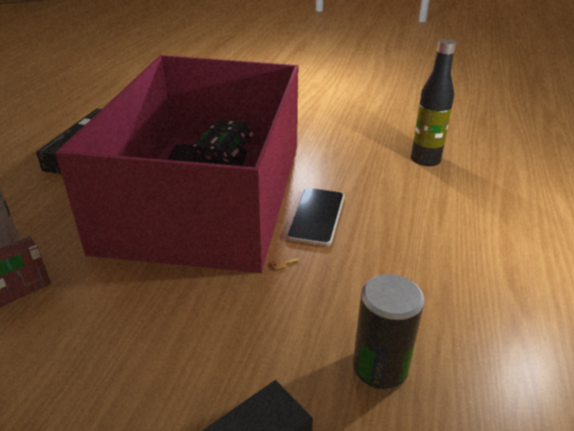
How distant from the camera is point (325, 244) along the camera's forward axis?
78.4 cm

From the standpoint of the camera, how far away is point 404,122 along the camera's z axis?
114.5 cm

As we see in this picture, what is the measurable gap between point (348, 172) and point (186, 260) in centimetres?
36.8

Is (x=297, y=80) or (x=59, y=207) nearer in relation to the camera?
(x=59, y=207)

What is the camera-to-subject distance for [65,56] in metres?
1.459

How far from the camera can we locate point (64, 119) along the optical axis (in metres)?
1.135

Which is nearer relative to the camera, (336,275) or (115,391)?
(115,391)

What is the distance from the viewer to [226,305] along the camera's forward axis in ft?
2.256

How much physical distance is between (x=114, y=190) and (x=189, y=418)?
30.9 cm

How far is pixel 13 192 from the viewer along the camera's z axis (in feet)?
2.968

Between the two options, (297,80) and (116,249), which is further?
(297,80)

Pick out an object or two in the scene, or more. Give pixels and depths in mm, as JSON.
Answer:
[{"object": "box", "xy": [222, 140], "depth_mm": 927}, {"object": "can", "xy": [387, 330], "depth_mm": 520}, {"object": "bottle", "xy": [435, 109], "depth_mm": 919}]

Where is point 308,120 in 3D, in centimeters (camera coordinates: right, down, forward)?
(4.7, -21.0, 114.6)

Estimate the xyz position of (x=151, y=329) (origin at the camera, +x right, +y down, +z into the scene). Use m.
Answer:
(-0.169, 0.142, 0.654)

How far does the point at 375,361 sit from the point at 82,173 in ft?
1.430

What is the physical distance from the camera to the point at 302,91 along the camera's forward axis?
4.209 ft

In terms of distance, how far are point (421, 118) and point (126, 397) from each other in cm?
67.8

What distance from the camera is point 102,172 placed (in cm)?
67.8
